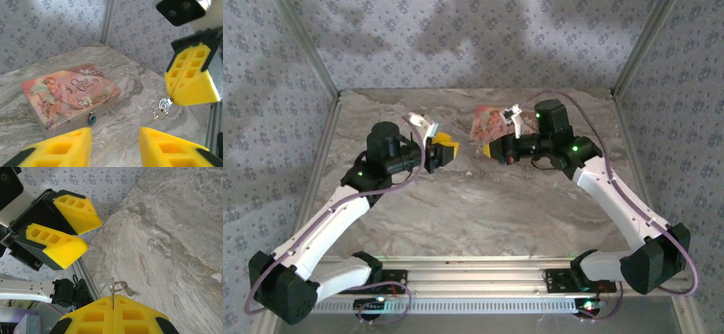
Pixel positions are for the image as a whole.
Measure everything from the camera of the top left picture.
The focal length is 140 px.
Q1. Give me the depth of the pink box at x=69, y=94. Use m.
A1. Looks like 0.387 m.

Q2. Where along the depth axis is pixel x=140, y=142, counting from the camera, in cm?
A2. 8.8 cm.

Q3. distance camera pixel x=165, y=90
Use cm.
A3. Somewhere near 63.9 cm.

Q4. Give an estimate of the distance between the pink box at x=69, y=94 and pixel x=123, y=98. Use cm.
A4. Looks like 22.9 cm.

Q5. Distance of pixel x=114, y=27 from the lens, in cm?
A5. Maybe 83.0 cm.

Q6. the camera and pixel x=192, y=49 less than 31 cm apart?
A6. yep

